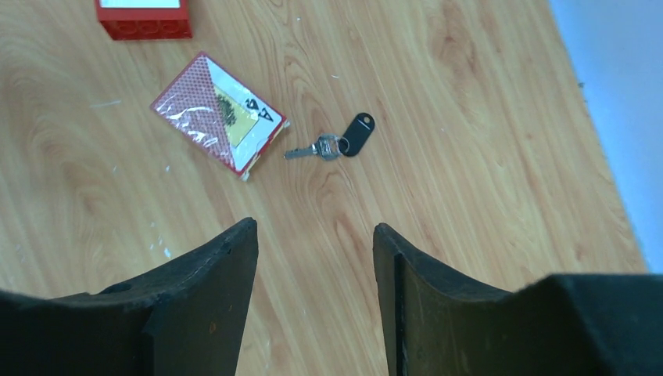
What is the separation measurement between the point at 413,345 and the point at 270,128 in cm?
23.5

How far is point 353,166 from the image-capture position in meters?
0.325

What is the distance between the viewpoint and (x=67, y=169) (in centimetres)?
26.2

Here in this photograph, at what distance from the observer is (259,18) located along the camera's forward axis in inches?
12.24

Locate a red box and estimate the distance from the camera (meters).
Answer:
(145,16), 0.255 meters

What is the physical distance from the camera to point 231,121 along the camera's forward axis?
0.911ft

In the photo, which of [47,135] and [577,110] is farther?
[577,110]

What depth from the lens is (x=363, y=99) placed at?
1.091ft

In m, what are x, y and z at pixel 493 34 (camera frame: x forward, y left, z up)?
(0.380, -0.189, 0.173)

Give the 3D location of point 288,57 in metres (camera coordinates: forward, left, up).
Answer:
(0.316, 0.037, 0.121)

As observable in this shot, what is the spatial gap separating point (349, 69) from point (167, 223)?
21.9cm

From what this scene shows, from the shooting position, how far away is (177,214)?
281 millimetres

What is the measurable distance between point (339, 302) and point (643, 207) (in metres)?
0.400

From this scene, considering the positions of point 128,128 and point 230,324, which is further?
point 128,128

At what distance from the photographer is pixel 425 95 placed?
351mm

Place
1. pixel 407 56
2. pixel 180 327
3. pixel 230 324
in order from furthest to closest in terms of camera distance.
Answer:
pixel 407 56 > pixel 230 324 > pixel 180 327

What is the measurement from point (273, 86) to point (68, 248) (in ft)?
0.699

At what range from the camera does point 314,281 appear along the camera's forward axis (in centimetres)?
30.7
